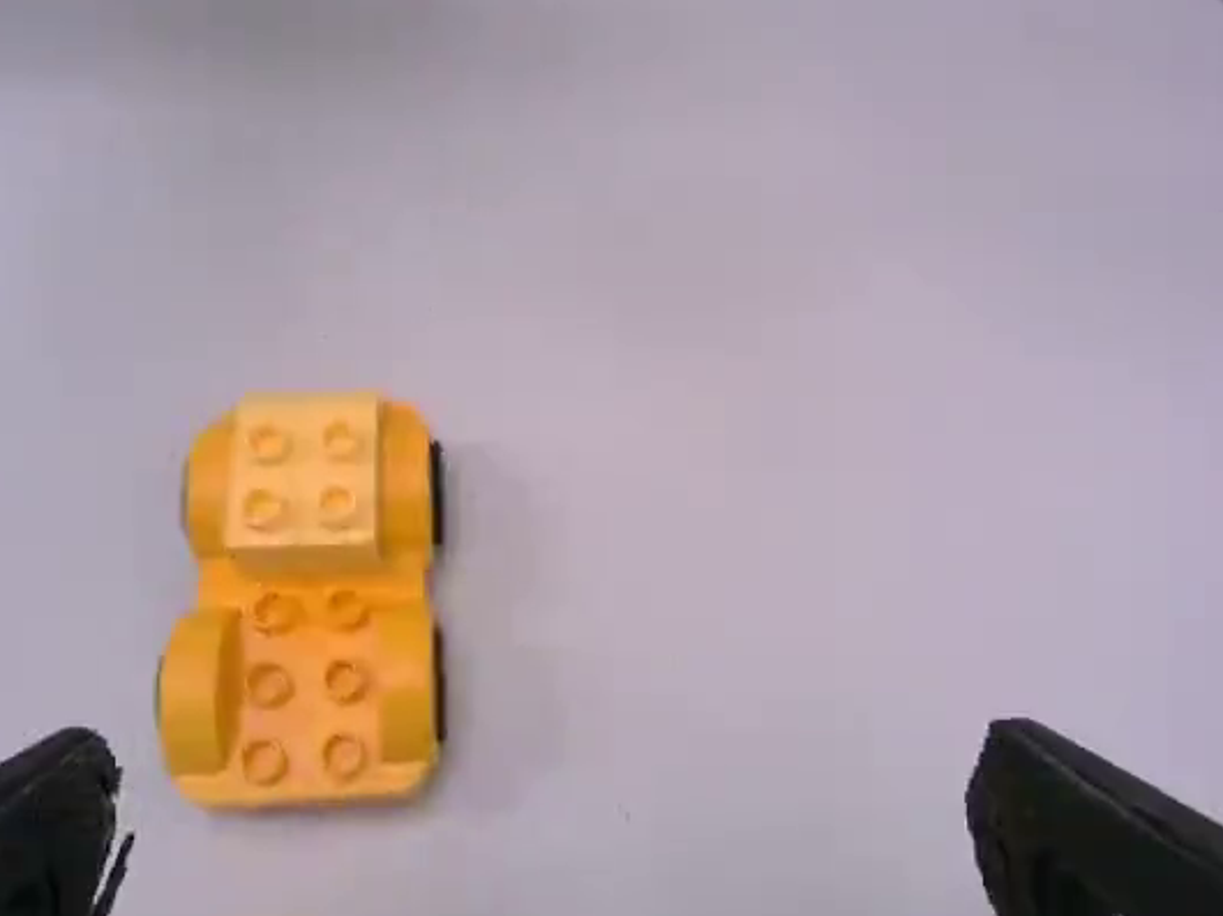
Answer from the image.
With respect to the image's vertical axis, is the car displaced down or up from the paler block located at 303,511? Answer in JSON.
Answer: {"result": "down"}
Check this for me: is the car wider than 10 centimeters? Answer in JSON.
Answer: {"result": false}
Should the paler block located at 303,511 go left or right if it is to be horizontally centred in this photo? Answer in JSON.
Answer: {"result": "right"}
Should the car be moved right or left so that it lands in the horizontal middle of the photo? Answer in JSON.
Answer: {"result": "right"}
